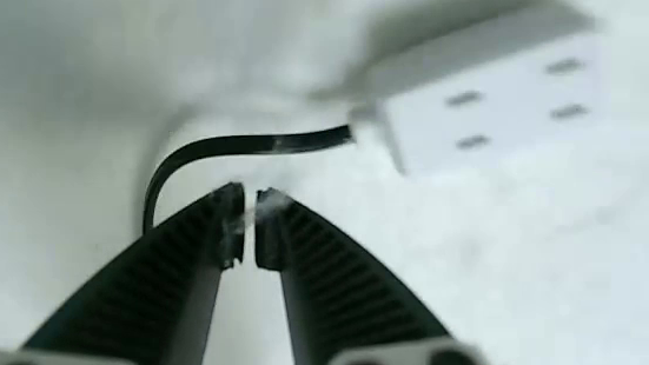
Q: Quick question, how long is the white rectangular plastic outlet block at (490, 101)?
A: 2.3 inches.
Q: How wide do my fingers need to spread to hold the white rectangular plastic outlet block at (490, 101)?
A: 1.3 inches.
Q: How far from the camera would you say the white rectangular plastic outlet block at (490, 101) is?
A: 4.9 inches.
